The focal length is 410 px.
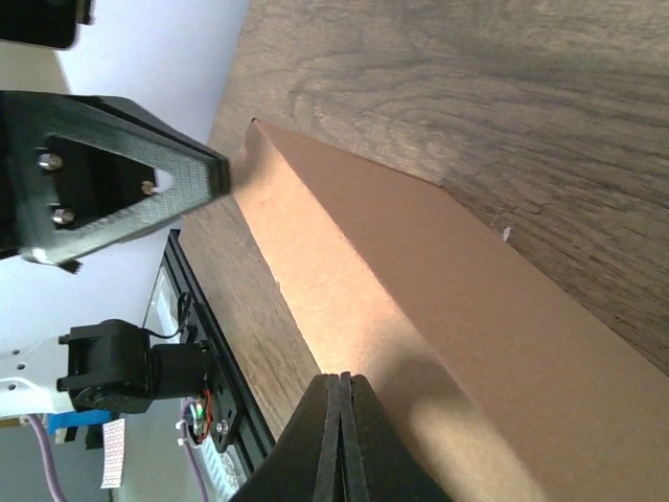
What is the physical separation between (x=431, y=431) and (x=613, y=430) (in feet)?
0.157

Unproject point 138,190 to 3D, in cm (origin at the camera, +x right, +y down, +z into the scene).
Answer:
(-8.8, -2.7, 18.5)

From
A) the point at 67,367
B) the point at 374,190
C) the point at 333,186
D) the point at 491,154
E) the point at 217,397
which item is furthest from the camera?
the point at 217,397

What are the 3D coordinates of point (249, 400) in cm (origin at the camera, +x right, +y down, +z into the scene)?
(-8.5, 15.3, 41.7)

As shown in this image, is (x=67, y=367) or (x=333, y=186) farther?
(x=67, y=367)

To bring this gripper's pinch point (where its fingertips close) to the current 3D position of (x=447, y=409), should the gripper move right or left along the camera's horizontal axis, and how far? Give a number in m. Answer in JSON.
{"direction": "right", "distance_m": 0.021}

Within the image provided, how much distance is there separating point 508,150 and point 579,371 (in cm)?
14.4

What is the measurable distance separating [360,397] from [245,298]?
1.271 ft

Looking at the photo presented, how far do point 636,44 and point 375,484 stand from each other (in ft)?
0.722

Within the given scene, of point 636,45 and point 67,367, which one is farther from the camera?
point 67,367

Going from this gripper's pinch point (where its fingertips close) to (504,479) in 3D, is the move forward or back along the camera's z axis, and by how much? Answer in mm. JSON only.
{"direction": "back", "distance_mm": 25}

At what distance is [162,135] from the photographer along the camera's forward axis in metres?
0.158

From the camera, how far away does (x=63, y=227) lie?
16.1 centimetres

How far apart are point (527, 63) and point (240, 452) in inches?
16.44

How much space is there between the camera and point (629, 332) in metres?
0.170

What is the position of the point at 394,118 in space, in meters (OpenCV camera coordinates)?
(0.045, -0.097, 0.298)

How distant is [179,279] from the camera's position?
640mm

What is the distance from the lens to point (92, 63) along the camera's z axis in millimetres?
547

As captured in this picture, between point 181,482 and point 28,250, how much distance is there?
0.483 meters

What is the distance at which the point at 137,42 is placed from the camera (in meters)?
0.562

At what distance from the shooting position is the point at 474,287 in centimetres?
13.0

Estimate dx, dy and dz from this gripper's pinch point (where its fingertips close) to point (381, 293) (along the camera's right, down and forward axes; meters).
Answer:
(0.010, -0.024, 0.004)

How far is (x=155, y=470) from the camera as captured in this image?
622mm

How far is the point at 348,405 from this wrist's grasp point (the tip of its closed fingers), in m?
0.019

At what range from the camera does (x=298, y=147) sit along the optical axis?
0.557 feet

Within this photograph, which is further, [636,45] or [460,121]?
[460,121]

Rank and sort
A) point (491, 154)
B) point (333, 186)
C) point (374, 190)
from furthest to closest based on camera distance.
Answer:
point (491, 154), point (374, 190), point (333, 186)
